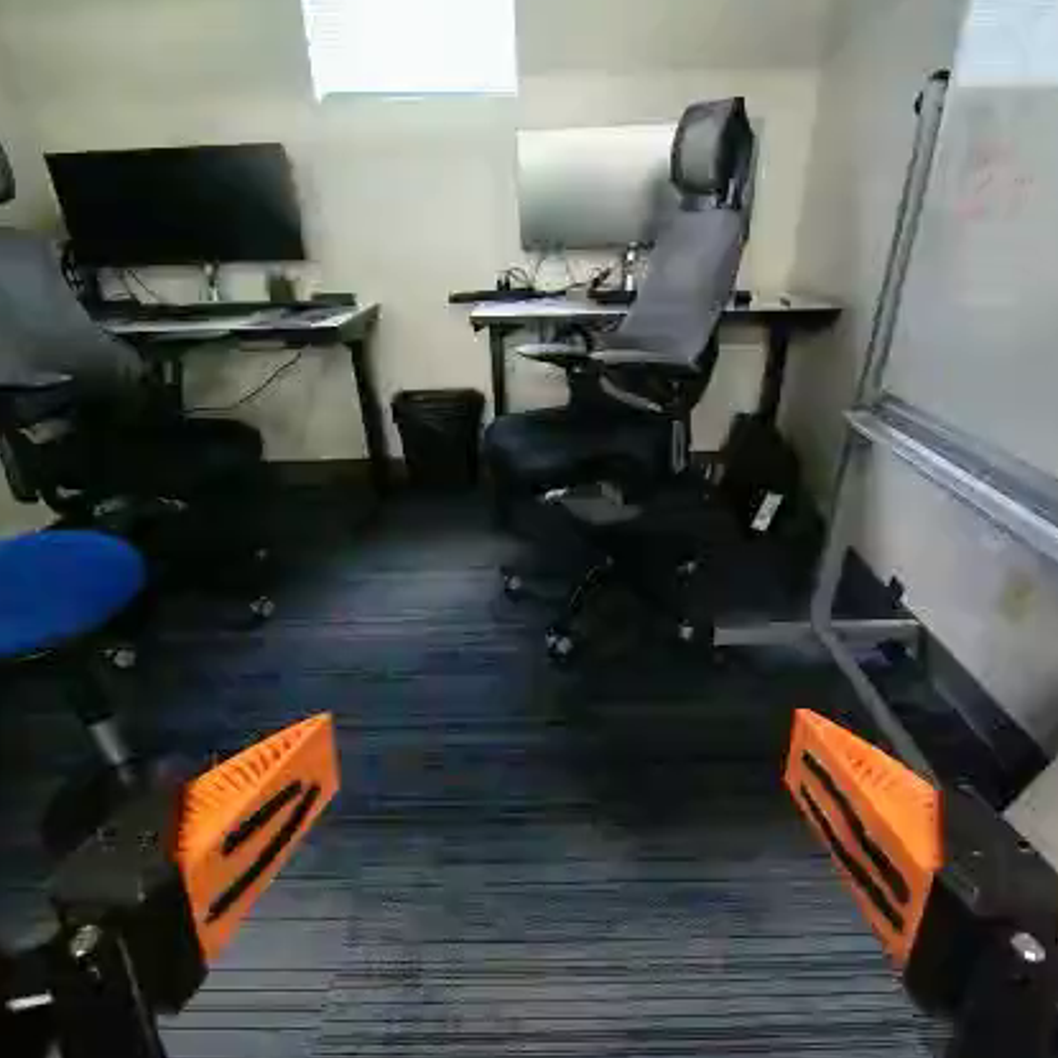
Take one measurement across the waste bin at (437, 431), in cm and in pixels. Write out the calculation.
True size ≈ 40.3 cm
Opposite edges: (437, 391), (437, 488)
Apparent size = 488 - 391 = 97 px
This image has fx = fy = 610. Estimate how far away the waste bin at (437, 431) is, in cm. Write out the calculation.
Depth = focal length · true size / apparent size = 610 · 40.3 / 97 = 253.4 cm
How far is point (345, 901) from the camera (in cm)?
108.0
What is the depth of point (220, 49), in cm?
205.1
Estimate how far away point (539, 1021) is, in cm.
91.2
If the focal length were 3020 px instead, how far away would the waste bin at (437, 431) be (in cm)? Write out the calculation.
Depth = focal length · true size / apparent size = 3020 · 40.3 / 97 = 1254.7 cm
